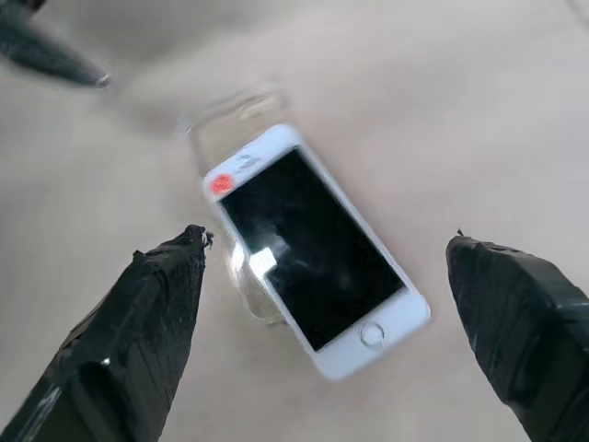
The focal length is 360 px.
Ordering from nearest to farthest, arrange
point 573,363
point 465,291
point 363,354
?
point 573,363 → point 465,291 → point 363,354

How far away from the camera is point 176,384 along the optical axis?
79mm

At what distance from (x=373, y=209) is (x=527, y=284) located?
0.11 meters

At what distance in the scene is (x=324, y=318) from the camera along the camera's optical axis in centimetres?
16.4

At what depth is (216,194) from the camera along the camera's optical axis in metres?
0.19

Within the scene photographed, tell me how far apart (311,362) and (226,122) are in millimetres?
132

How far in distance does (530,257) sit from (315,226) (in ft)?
0.36

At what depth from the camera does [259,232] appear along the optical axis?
18.0 centimetres

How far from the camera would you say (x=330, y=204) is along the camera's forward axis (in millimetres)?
179

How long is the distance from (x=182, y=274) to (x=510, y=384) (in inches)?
2.81

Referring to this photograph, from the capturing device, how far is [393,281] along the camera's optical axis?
165 mm

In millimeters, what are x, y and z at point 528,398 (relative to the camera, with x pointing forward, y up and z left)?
(66, -33, -44)

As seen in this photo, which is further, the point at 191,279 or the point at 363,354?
the point at 363,354

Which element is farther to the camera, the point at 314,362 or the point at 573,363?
the point at 314,362

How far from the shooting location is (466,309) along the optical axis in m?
0.09

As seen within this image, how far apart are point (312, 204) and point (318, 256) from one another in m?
0.03

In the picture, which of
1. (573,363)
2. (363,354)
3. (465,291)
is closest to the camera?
(573,363)

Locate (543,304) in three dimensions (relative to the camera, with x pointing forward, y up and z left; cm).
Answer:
(6.2, -1.4, -4.4)

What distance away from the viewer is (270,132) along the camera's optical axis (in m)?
0.19

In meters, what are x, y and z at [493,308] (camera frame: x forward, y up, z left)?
(0.077, -0.019, -0.043)

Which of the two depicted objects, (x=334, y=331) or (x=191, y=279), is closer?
(x=191, y=279)

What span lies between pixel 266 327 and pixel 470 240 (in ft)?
0.34

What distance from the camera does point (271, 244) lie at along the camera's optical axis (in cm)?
17.8
